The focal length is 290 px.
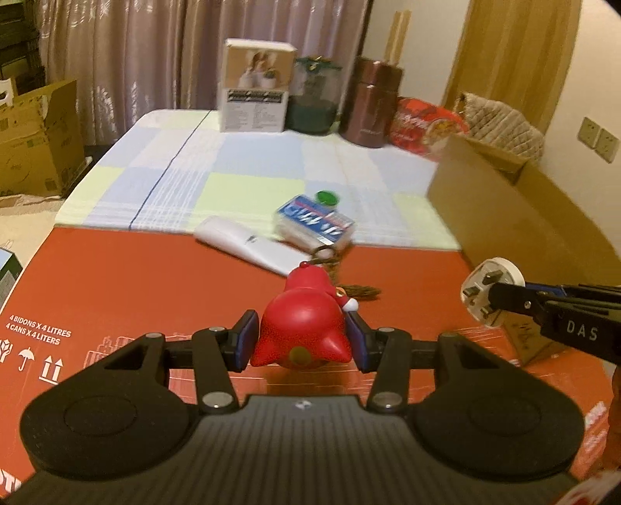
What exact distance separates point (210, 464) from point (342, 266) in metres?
0.288

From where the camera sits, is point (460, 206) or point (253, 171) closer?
point (460, 206)

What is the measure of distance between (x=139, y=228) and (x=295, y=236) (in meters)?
0.189

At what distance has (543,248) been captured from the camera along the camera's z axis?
0.743 feet

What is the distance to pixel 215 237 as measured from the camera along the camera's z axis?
0.304 m

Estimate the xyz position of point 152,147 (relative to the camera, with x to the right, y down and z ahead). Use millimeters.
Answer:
(-273, -179, 455)

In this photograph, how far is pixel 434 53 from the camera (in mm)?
657

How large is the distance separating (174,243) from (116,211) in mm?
107

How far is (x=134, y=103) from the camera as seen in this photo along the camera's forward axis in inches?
48.98

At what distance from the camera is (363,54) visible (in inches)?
46.36

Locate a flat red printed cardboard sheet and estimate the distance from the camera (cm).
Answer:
(128, 288), 24.7 cm

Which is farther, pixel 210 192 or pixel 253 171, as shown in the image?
pixel 253 171

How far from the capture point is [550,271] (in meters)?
0.216

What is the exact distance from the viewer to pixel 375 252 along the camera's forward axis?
34.8 centimetres

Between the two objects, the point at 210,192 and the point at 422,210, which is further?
the point at 422,210

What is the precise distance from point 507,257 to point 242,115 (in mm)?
516

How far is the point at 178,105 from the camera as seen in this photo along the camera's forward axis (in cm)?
128.6

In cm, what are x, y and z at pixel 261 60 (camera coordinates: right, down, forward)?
(-7.8, -34.7, 45.7)
